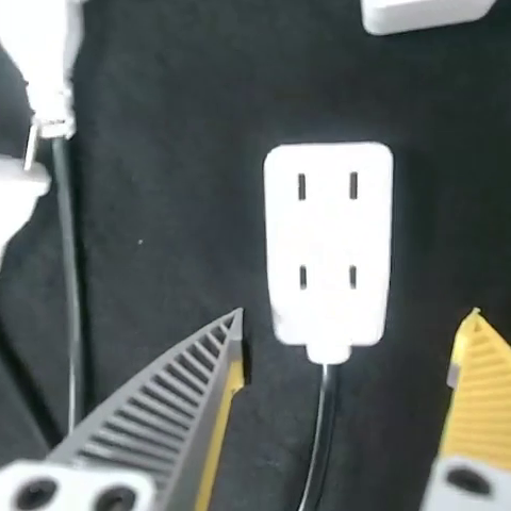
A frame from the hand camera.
### Please tell me how long the white outlet socket is.
(a) 0.06 m
(b) 0.03 m
(a) 0.06 m

### Not the length, the width: how wide is the white outlet socket?
(a) 0.03 m
(b) 0.05 m
(a) 0.03 m

